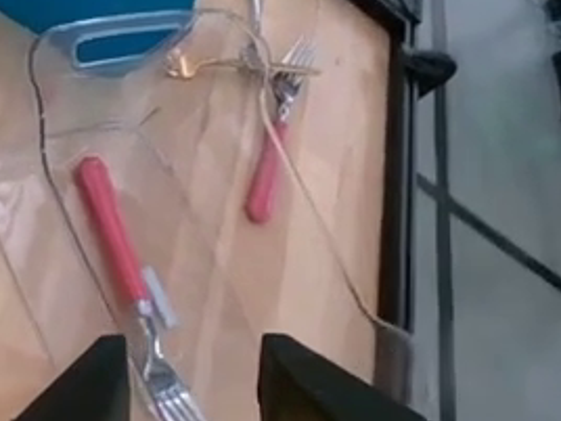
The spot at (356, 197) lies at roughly 61.2 cm from the camera.
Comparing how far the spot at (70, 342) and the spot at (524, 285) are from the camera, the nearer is the spot at (70, 342).
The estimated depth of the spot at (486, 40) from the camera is 343.9 cm.
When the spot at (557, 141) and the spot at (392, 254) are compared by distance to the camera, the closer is the spot at (392, 254).
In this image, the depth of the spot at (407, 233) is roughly 61.7 cm.
